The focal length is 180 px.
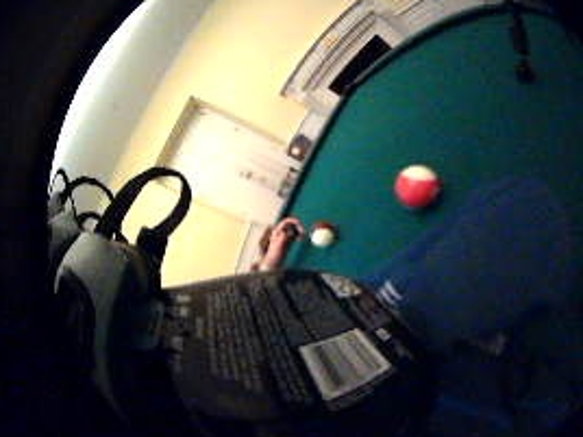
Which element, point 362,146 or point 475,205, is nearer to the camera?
point 475,205

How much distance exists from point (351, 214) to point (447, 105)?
0.318 metres

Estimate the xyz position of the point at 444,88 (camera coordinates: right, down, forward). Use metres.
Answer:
(0.310, -0.284, 0.205)

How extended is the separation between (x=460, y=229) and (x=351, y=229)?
235mm

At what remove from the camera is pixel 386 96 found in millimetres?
444

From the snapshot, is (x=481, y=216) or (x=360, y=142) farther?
(x=360, y=142)

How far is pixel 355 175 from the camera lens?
435mm

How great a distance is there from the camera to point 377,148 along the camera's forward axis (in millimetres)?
379

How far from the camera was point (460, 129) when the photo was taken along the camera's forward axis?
165 millimetres

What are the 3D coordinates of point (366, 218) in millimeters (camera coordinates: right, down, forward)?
(145, 1, 327)

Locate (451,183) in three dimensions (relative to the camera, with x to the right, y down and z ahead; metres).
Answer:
(0.210, -0.045, 0.166)

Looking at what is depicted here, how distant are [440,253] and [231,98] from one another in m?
2.425

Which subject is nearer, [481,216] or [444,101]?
[481,216]

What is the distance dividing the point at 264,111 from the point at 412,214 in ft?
7.141

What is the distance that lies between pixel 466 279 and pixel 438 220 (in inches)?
3.48

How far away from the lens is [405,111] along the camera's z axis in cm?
31.7

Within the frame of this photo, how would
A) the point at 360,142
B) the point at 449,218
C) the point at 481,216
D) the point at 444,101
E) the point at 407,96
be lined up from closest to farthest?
the point at 481,216
the point at 449,218
the point at 444,101
the point at 407,96
the point at 360,142

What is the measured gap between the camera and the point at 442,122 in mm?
202

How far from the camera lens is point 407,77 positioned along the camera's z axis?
1.165 ft

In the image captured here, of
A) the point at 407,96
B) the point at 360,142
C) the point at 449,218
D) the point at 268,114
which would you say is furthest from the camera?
the point at 268,114

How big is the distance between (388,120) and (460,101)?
0.728 ft

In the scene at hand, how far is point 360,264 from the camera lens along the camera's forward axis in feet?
0.957

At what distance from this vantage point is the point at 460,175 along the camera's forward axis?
15.5 cm
